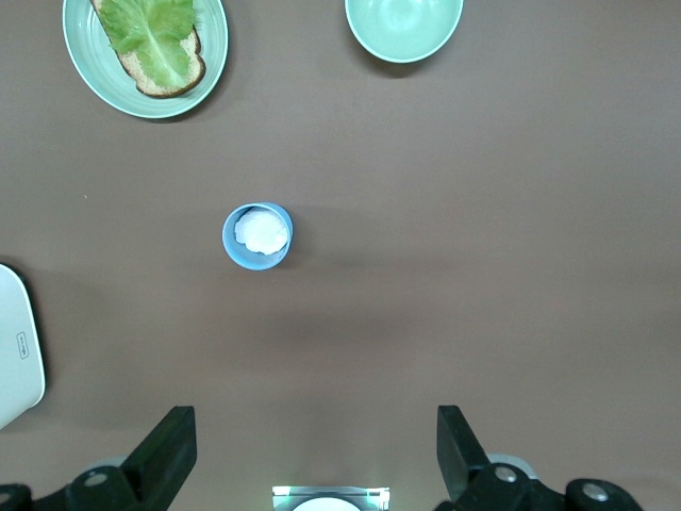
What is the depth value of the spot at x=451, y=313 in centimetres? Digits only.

61.4

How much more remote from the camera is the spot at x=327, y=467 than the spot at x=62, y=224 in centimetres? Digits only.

9.7

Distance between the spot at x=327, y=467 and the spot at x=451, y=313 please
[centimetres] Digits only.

33.0

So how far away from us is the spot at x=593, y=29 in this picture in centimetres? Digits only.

52.2

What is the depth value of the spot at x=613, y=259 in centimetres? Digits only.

59.4

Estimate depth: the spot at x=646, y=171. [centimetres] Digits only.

56.5

